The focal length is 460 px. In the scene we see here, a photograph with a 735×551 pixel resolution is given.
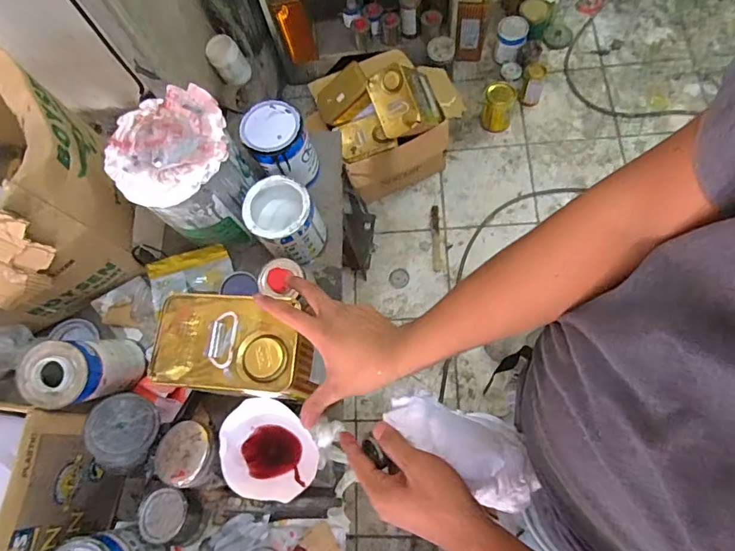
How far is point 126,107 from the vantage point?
1715mm

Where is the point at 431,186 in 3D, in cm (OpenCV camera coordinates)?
(22.3, -31.1, 163.1)

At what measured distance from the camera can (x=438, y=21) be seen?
5.512ft

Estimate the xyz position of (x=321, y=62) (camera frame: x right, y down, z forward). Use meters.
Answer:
(-0.174, -0.812, 1.768)

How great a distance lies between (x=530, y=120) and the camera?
5.575 ft

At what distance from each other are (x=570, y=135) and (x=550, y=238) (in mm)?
1490

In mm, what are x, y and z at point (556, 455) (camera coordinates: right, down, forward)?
(147, 140, 360)

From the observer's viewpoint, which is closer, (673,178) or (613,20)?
(673,178)

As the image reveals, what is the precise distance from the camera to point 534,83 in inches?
66.94

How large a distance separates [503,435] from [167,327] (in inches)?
15.54

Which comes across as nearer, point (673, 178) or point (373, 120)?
point (673, 178)

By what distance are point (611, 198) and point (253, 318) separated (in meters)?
0.374

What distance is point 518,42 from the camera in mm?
1716

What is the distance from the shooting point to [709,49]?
69.99 inches

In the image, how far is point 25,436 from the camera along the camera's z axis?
556mm

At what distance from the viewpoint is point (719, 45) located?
5.836 feet

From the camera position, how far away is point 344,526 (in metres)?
0.656

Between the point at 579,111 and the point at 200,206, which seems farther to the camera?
the point at 579,111

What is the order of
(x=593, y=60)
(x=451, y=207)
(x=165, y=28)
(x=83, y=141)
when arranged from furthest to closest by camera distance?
1. (x=593, y=60)
2. (x=451, y=207)
3. (x=165, y=28)
4. (x=83, y=141)

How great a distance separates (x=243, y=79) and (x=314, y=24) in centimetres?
32.3

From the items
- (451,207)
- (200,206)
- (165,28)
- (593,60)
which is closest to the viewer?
(200,206)

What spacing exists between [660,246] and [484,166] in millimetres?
1409

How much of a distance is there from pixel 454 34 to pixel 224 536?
67.42 inches
